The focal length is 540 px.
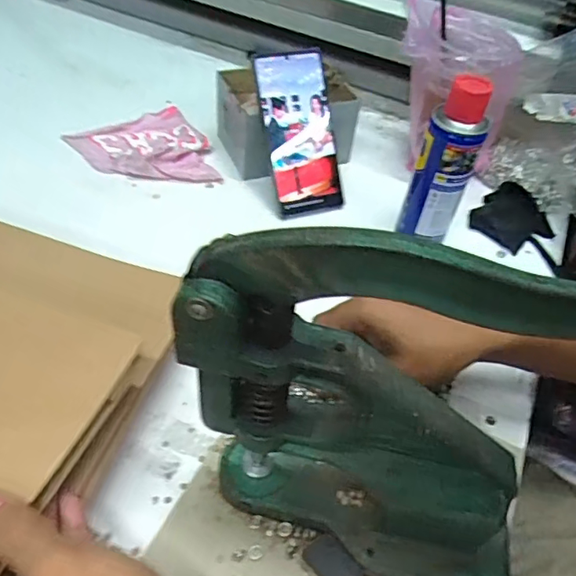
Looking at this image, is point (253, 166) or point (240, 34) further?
point (240, 34)

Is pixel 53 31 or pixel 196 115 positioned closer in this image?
pixel 196 115

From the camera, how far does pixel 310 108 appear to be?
22.30 inches

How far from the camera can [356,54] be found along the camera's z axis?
0.725 meters

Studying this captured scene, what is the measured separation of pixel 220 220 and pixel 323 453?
13.24 inches

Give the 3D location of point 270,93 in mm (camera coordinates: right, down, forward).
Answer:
(-18, -198, 552)

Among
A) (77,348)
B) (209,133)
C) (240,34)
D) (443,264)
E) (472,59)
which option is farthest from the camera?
(240,34)

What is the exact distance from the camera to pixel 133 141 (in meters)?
0.642

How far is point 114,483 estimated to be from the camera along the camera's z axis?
0.370 m

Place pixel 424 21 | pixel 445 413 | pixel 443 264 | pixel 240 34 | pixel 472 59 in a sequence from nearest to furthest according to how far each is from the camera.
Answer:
pixel 443 264
pixel 445 413
pixel 472 59
pixel 424 21
pixel 240 34

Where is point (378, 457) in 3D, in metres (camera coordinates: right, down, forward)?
(0.051, 0.095, 0.305)

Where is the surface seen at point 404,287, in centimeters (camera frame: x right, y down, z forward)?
(4.6, 0.0, 21.4)

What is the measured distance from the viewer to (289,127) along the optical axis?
0.562m

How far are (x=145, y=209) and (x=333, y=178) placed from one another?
0.665ft

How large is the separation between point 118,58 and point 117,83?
4.8cm

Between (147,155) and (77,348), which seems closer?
(77,348)

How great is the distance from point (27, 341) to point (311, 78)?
1.279ft

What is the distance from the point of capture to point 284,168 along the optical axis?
56.2cm

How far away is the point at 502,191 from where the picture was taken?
2.016 ft

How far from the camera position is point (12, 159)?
0.601m

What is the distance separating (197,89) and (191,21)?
204 mm

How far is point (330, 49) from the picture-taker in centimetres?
73.8

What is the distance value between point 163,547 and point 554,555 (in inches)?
12.54
